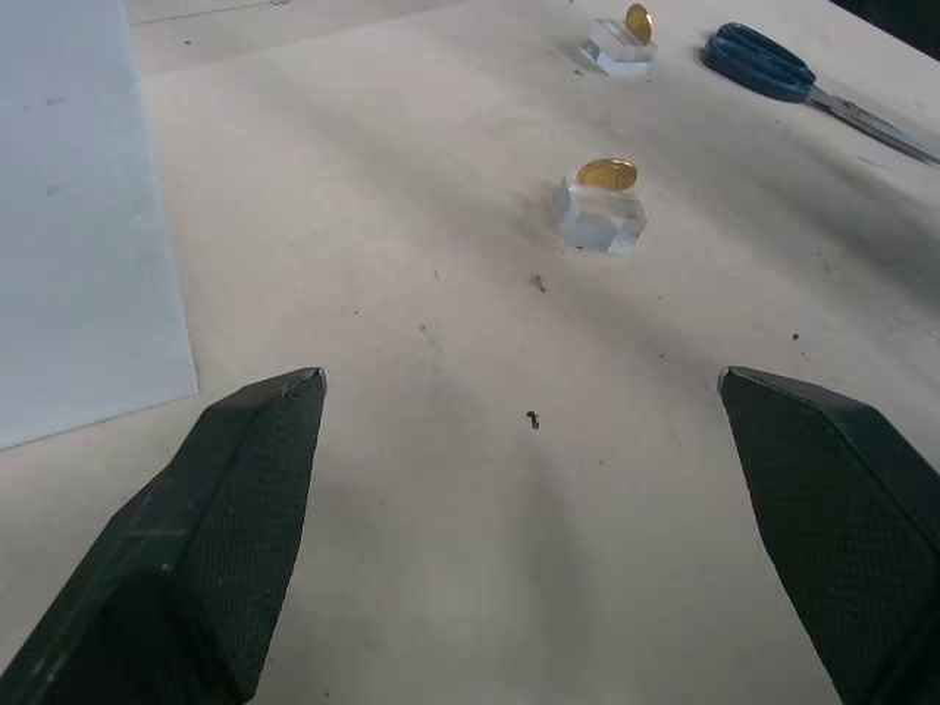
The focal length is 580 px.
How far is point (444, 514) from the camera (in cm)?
14.0
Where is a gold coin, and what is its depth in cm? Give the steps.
Pixel: (611, 175)
Edges: (577, 175), (636, 175)
Size in the image = 636 - 577 = 59 px
True size ≈ 2.2 cm
Distance = focal length · true size / size in the image = 580 · 2.2 / 59 = 21.6 cm
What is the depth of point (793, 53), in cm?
40.1
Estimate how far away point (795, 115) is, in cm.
34.4
